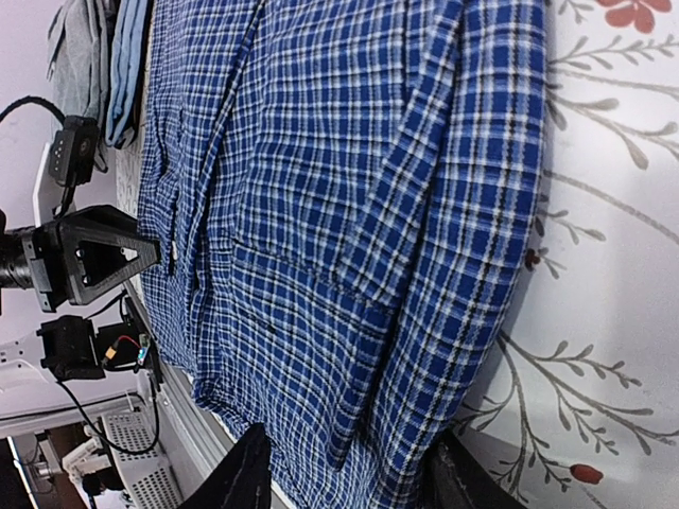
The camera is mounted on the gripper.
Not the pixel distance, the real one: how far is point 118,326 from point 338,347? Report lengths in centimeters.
47.0 cm.
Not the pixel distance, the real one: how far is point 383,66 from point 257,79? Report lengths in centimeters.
6.8 cm.
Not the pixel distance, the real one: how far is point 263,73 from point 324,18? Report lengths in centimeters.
4.0 cm.
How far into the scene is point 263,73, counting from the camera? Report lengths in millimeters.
123 mm.
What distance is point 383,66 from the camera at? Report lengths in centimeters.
7.9 cm.
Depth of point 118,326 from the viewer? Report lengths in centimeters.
43.6 cm.
